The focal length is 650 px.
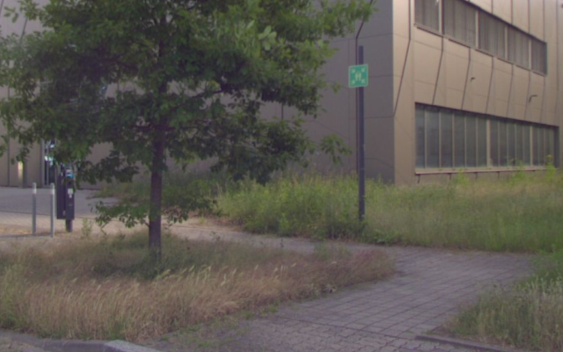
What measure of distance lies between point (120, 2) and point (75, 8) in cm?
119

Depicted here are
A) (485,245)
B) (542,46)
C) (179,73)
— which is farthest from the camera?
(542,46)

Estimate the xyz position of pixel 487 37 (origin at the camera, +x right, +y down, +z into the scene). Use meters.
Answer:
(8.18, -5.48, 27.51)

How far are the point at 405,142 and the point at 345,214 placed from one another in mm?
7361

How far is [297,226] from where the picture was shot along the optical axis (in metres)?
13.0

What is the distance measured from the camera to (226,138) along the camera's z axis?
8683 millimetres

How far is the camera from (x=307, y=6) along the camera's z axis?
7.88m

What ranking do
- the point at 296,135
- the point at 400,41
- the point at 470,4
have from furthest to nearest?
the point at 470,4 > the point at 400,41 > the point at 296,135

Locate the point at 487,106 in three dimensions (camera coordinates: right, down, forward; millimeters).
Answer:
(7976, -2689, 26875)

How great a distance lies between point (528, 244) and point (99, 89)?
702 centimetres

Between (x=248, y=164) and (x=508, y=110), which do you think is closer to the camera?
(x=248, y=164)

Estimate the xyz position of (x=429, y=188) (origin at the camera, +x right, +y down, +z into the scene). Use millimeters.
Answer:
(3846, 308, 17983)

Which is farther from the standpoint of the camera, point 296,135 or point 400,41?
point 400,41

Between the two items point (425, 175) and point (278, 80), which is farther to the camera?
point (425, 175)

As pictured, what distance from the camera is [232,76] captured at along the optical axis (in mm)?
6919

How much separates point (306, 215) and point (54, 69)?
6630 millimetres

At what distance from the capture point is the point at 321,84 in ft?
24.8

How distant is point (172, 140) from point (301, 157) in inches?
82.3

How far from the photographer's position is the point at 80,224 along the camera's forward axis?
1521 cm

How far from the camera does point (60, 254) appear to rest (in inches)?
384

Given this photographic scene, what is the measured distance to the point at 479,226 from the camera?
12117 millimetres

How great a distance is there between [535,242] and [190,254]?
215 inches

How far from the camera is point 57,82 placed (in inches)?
307
